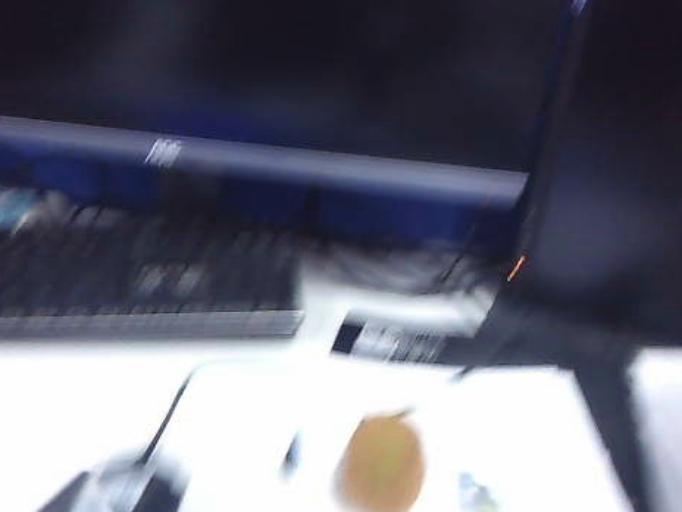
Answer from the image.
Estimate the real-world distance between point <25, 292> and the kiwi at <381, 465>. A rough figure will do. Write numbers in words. Three hundred thirty-five millimetres.
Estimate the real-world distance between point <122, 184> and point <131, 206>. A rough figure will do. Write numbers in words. Twenty-five millimetres.
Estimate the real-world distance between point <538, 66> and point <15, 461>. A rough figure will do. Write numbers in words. Four hundred fifty-four millimetres.
